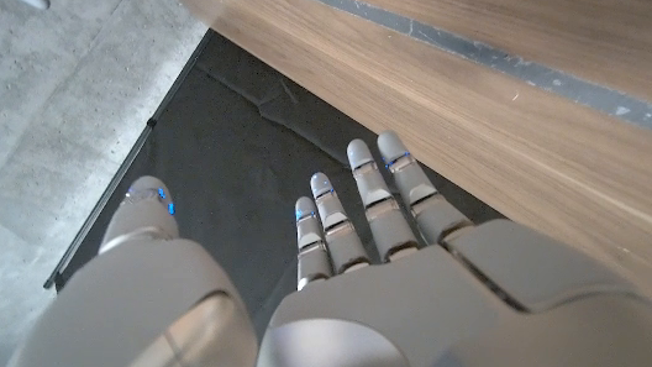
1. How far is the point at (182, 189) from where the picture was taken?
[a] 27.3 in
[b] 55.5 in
a
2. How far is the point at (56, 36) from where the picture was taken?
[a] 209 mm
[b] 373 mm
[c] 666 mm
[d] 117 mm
c
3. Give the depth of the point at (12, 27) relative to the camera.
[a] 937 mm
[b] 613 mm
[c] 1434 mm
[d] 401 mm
b
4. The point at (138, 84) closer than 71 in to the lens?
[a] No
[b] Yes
b
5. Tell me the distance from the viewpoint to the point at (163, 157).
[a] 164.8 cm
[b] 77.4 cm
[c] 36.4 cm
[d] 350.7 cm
b
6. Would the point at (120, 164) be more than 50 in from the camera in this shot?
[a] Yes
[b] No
b
